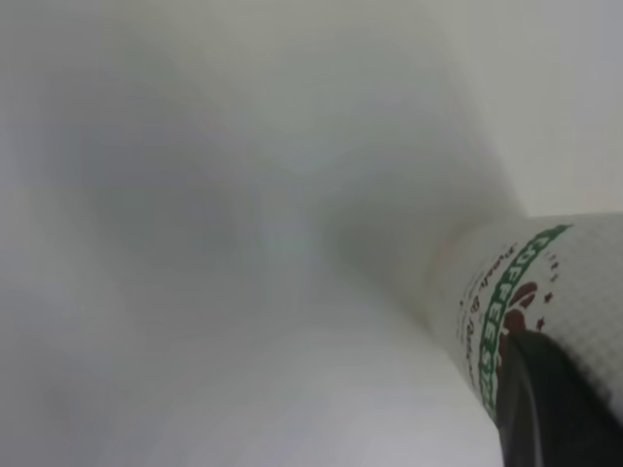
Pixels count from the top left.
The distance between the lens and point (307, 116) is 22.4 cm.
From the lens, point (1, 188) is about 20.7 cm away.
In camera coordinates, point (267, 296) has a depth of 22.4 cm.
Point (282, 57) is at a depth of 22.1 cm.
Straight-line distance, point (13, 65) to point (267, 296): 11.9 cm.
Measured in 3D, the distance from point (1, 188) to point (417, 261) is 15.2 cm.
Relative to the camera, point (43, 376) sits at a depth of 21.2 cm.
